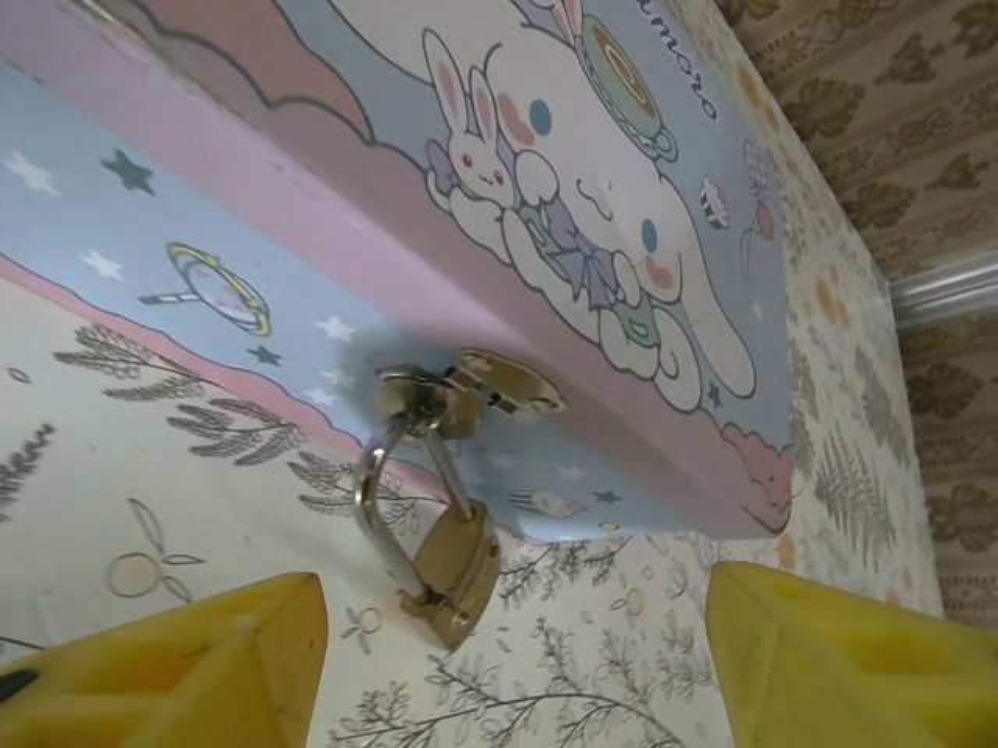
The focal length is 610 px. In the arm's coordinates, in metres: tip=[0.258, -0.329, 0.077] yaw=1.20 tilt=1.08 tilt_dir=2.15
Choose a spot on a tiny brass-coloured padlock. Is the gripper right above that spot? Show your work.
Tiny brass-coloured padlock: pixel (448, 583)
Going straight down, the gripper lands at: (311, 598)
Offset right in the image: about 0.020 m
Offset up in the image: about 0.003 m
Image right, in the arm's axes = (cos(yaw), sin(yaw)) = (cos(1.20), sin(1.20)) = (0.362, 0.932)
Image up, in the arm's axes = (-sin(yaw), cos(yaw)) = (-0.932, 0.362)
Move = offset right * image right + offset up * image up = 0.020 * (0.362, 0.932) + 0.003 * (-0.932, 0.362) = (0.004, 0.020) m
Goal = tip + move = (0.258, -0.329) + (0.004, 0.020) = (0.262, -0.309) m
Distance to move = sqrt(0.004^2 + 0.020^2) = 0.02040 m
Lined up (within 0.02 m)? 0.02040 >= 0.02, so no
